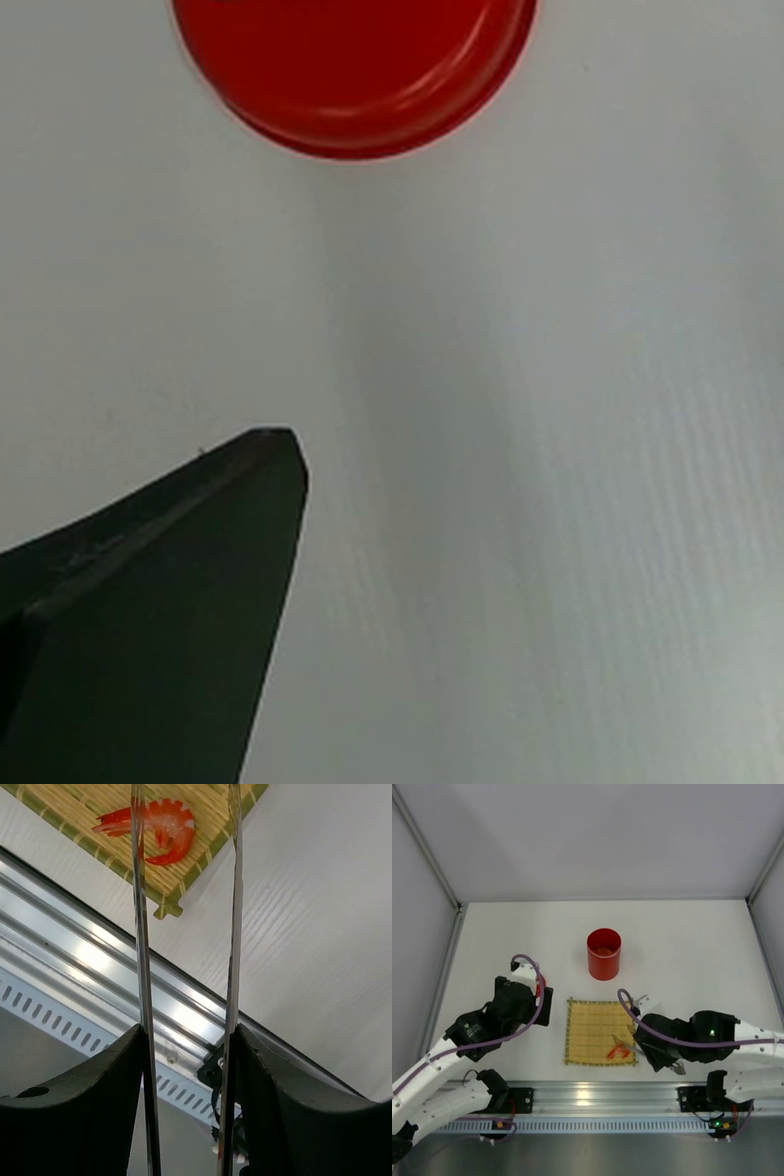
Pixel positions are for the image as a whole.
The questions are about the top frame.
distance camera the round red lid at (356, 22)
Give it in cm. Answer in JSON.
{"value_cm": 32.1}
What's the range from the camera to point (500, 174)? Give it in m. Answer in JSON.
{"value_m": 0.333}
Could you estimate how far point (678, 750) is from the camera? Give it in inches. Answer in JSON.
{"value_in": 12.5}
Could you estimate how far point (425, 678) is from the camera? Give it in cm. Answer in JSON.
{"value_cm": 33.7}
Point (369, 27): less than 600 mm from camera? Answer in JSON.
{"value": true}
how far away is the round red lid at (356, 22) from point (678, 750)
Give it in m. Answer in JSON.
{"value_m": 0.227}
